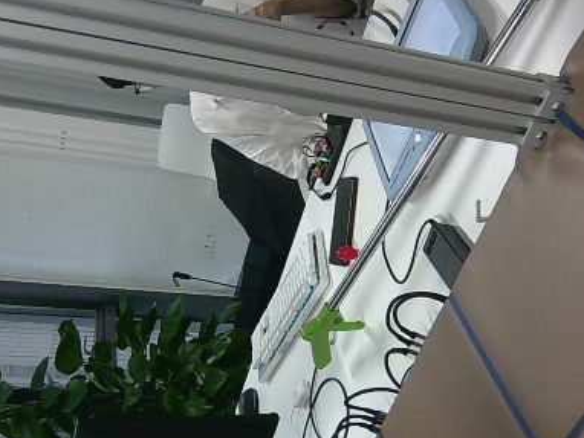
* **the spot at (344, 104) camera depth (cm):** 60.5
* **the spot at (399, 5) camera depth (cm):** 118.8
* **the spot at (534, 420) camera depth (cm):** 64.6
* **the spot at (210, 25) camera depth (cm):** 54.9
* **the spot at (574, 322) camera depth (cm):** 61.4
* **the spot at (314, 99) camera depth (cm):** 59.6
